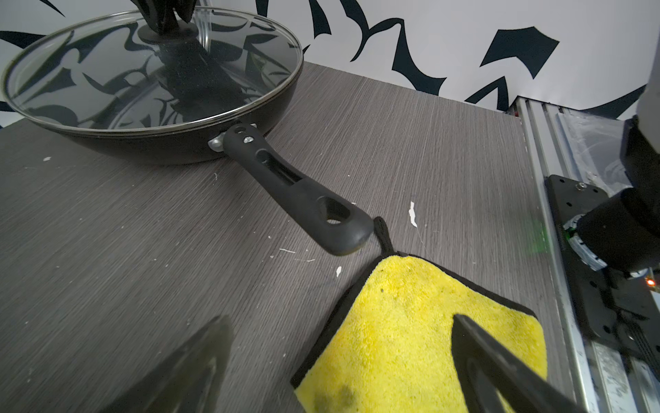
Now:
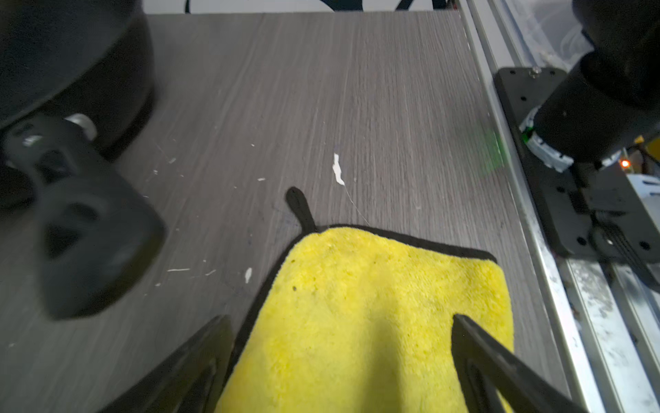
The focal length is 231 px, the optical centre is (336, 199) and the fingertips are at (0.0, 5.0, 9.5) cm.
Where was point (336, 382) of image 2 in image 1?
[407, 367]
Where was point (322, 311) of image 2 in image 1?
[400, 314]
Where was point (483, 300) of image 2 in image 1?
[526, 344]
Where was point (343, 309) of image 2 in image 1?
[417, 317]
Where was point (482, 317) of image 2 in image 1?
[524, 356]
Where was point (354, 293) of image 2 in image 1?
[426, 308]
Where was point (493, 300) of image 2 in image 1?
[533, 346]
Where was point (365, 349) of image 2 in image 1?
[430, 351]
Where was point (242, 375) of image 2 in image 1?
[341, 338]
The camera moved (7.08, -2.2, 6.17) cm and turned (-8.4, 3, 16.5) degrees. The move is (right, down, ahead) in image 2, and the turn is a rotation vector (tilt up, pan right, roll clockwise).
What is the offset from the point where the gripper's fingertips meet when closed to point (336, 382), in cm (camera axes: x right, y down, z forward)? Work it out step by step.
In image 1: (407, 367)
Lens distortion: small
With the camera's turn undone = (407, 367) rotated by (8.4, -3, -16.5) degrees = (425, 296)
Parallax in x = 425 − 336 = 89 px
Pixels from centre = 425 − 336 = 89 px
Depth = (focal length × move right − pixels from centre × move ahead) / parallax = (231 × 7.08 − 89 × 6.17) / 89 = (1635.48 − 549.13) / 89 = 1086.35 / 89 = 12.2 cm
Right of the camera ≈ 0.0 cm
Down from the camera ≈ 9.1 cm
Offset = (right, down, depth) − fingertips = (0.0, 9.1, 12.2) − (0.0, 5.0, 9.5) = (0.0, 4.1, 2.7) cm
Between the fingers? no
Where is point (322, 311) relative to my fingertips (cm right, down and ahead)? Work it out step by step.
In image 1: (400, 314)
Lens distortion: small
With the camera's turn undone = (400, 314) rotated by (8.4, -3, -16.5) degrees = (408, 254)
Parallax in x = 408 − 322 = 86 px
Pixels from centre = 408 − 336 = 72 px
Depth = (focal length × move right − pixels from centre × move ahead) / parallax = (231 × 7.08 − 72 × 6.17) / 86 = (1635.48 − 444.24) / 86 = 1191.24 / 86 = 13.9 cm
Right of the camera ≈ -0.8 cm
Down from the camera ≈ 6.4 cm
Offset = (right, down, depth) − fingertips = (-0.8, 6.4, 13.9) − (0.0, 5.0, 9.5) = (-0.8, 1.4, 4.4) cm
Between the fingers? no
